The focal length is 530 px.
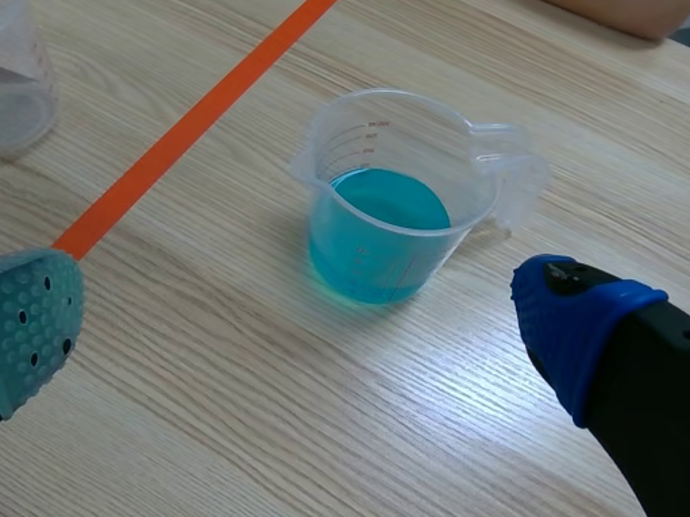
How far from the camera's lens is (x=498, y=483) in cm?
27.1

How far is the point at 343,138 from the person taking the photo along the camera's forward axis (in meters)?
0.279

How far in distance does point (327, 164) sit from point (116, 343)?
14.8cm

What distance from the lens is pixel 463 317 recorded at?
313mm

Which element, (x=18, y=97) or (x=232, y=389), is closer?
(x=232, y=389)

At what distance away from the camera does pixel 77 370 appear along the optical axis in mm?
273

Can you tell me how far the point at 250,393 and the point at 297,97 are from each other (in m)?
0.214

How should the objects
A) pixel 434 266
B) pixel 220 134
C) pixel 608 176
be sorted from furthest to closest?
pixel 608 176
pixel 220 134
pixel 434 266

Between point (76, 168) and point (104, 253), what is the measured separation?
0.067 metres

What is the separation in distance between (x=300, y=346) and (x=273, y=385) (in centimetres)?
2.6

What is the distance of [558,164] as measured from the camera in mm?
381

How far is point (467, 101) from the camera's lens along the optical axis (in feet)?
1.309

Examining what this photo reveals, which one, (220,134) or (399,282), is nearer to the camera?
(399,282)

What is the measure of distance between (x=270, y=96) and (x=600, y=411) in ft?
1.103

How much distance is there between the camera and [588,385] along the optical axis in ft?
0.299

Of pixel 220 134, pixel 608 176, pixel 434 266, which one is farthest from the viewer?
pixel 608 176

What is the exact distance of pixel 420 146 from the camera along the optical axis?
29.3 centimetres

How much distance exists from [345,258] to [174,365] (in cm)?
10.7

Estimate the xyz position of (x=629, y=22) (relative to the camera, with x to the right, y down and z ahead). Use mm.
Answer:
(242, -201, 443)

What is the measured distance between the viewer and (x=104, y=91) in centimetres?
36.4

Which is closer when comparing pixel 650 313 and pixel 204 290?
pixel 650 313

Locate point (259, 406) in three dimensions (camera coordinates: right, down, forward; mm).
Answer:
(-44, 77, 275)

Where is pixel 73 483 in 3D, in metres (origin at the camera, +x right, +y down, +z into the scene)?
(-0.129, 0.107, 0.248)
